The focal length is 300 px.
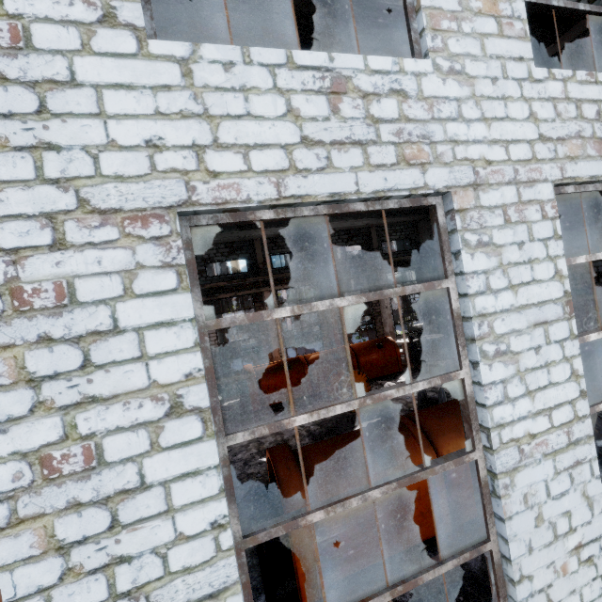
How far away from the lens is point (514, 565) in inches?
135

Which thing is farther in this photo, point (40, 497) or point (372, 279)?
point (372, 279)

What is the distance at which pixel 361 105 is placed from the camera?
3107 mm

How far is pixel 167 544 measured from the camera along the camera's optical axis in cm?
246

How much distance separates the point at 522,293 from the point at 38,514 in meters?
5.09

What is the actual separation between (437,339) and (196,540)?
69.3 feet

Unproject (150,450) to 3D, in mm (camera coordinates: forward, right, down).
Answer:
(2451, -1229, 1214)

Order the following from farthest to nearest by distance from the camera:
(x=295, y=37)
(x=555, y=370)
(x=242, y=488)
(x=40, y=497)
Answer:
(x=242, y=488) → (x=295, y=37) → (x=555, y=370) → (x=40, y=497)

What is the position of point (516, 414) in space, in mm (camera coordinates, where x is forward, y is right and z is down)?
(3516, 2521, 1324)

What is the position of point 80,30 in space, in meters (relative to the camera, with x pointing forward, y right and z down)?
(2.43, -1.78, -2.18)

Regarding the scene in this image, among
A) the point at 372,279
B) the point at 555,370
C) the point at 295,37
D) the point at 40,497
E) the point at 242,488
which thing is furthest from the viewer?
the point at 372,279

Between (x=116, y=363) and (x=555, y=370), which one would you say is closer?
(x=116, y=363)

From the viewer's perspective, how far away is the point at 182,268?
2570 millimetres

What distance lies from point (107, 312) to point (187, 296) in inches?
24.2

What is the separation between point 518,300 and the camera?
359 cm

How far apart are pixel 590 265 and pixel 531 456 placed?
1557 centimetres

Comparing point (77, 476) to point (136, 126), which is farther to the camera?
point (136, 126)

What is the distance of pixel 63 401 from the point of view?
2303 millimetres

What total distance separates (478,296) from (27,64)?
462 cm

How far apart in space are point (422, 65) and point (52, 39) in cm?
349

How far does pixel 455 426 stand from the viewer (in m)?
7.19

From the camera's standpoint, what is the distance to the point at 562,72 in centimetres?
394

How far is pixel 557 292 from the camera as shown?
377 centimetres
